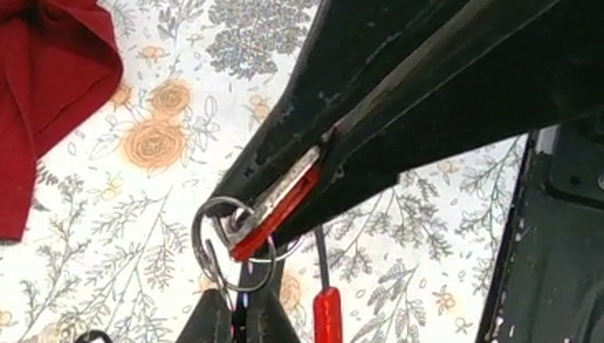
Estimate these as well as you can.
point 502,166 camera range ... 18.3 inches
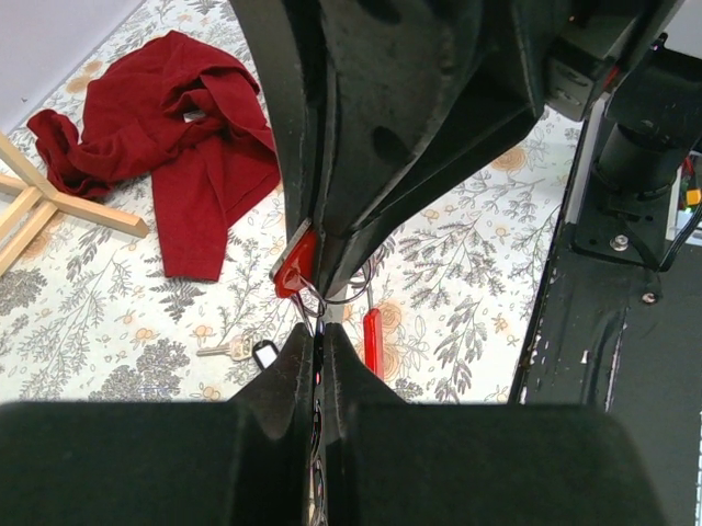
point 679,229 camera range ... 16.9 inches
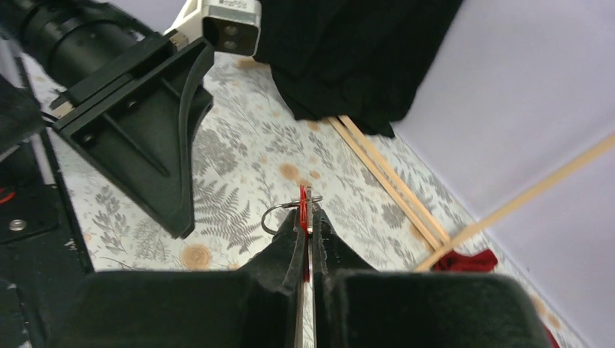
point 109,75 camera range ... 7.1 inches
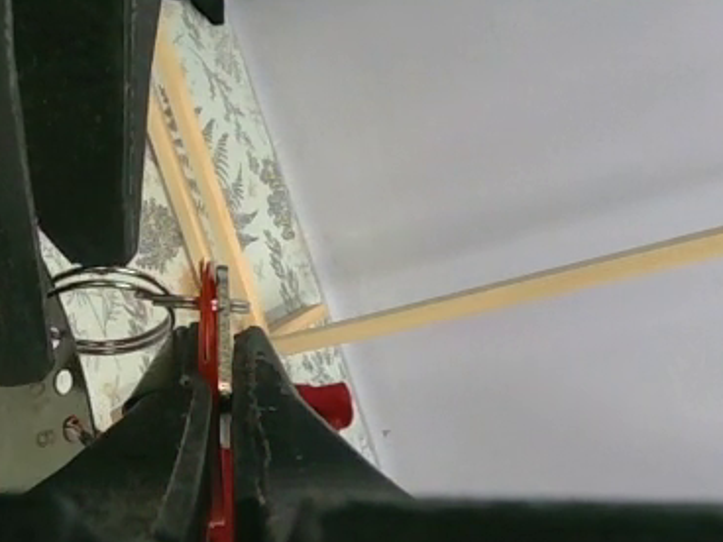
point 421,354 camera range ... 32.1 inches
